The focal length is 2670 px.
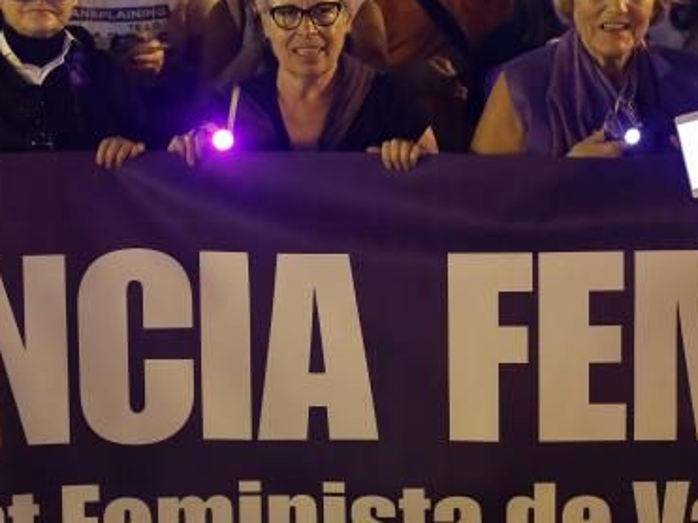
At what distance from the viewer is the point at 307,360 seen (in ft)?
17.5

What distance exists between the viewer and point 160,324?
17.5 ft

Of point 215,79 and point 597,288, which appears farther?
point 215,79

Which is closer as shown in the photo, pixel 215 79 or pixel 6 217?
pixel 6 217

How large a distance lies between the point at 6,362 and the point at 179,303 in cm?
36

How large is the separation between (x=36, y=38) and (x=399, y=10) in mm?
2129

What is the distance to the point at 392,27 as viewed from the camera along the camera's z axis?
7.93 metres

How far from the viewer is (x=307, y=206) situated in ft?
17.5

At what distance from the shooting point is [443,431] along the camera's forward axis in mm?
5377

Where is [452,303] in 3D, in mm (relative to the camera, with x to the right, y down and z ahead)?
(206, 84, 5349)

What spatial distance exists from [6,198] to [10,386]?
0.38m

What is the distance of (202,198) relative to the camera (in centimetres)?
533

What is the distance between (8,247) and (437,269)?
33.7 inches

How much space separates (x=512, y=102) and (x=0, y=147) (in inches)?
46.1

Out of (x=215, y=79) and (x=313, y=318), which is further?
(x=215, y=79)

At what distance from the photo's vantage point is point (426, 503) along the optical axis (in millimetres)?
5391

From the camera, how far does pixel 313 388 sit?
17.5 feet

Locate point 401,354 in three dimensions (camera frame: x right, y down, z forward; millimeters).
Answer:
(105, 186, 5352)

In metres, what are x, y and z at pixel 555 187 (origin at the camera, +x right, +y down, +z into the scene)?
(0.41, -0.15, 5.34)

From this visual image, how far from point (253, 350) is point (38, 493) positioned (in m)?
0.52

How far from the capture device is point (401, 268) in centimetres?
534
